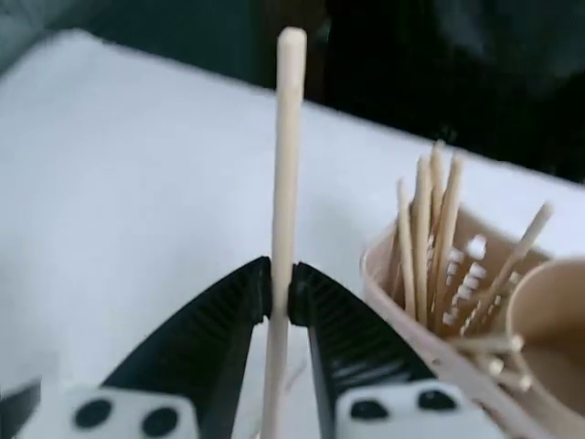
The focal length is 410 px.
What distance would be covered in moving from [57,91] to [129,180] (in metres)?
0.222

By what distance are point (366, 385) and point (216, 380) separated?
0.030m

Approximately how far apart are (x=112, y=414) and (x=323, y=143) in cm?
43.6

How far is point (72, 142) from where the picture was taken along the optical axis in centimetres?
52.7

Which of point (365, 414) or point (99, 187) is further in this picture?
point (99, 187)

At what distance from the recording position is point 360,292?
379mm

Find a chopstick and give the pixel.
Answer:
(288,137)

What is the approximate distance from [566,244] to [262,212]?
290mm

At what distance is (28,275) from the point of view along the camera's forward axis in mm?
422

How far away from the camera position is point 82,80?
1.957ft

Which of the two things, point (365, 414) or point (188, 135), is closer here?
point (365, 414)

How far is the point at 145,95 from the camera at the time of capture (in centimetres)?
56.5

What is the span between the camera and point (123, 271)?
0.415 m

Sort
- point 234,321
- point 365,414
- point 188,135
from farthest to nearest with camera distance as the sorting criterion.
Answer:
point 188,135 > point 234,321 > point 365,414

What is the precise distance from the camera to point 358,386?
83 millimetres

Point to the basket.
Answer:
[379, 265]

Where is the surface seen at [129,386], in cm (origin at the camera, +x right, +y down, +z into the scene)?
(-3.1, 3.4, 8.2)

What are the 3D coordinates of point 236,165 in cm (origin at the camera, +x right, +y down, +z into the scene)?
(-5.9, -5.5, 47.9)

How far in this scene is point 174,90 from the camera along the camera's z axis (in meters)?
0.566
